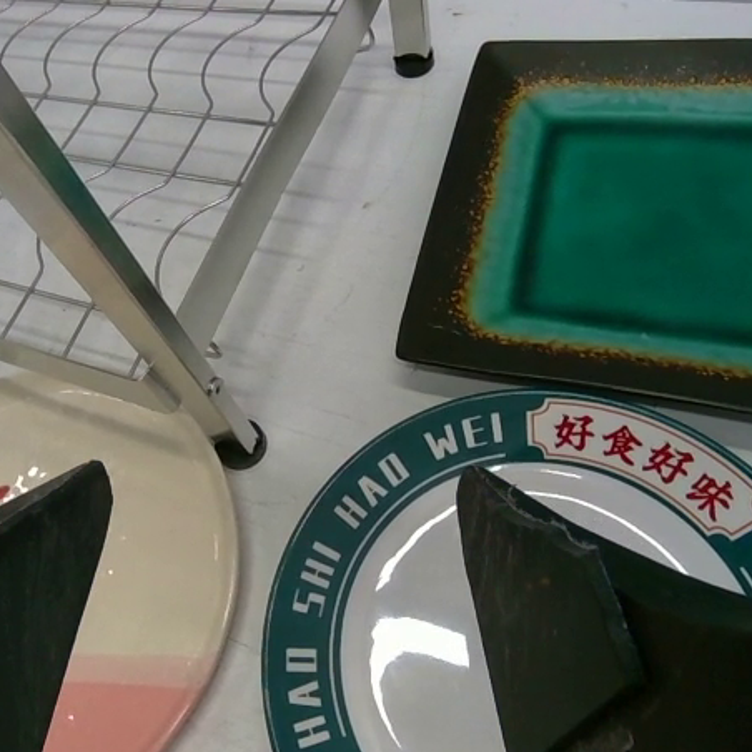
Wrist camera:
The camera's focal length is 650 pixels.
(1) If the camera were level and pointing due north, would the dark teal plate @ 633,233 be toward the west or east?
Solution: east
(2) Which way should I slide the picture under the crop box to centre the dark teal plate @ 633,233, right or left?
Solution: left
